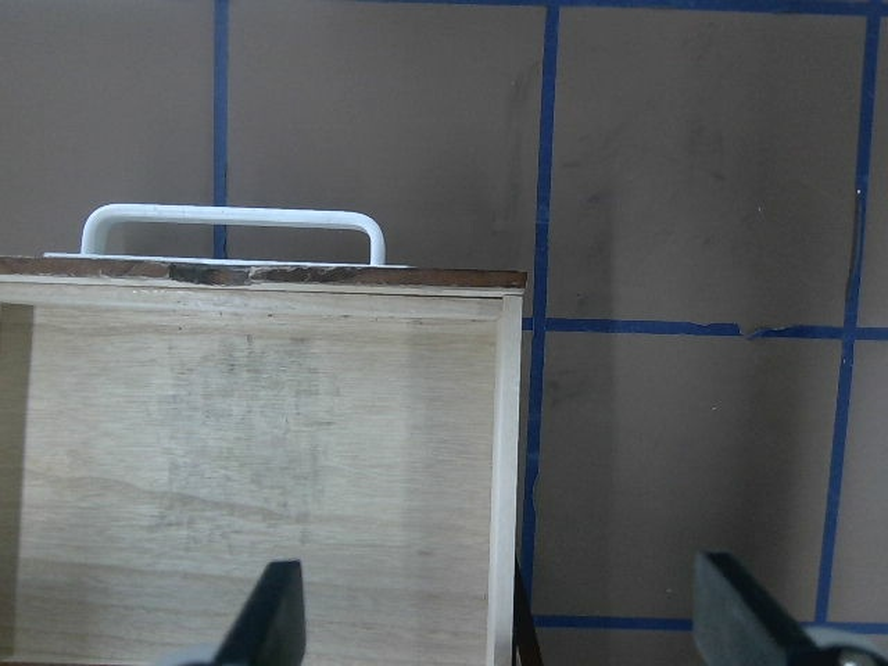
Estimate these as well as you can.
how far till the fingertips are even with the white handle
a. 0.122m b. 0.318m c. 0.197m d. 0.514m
c.
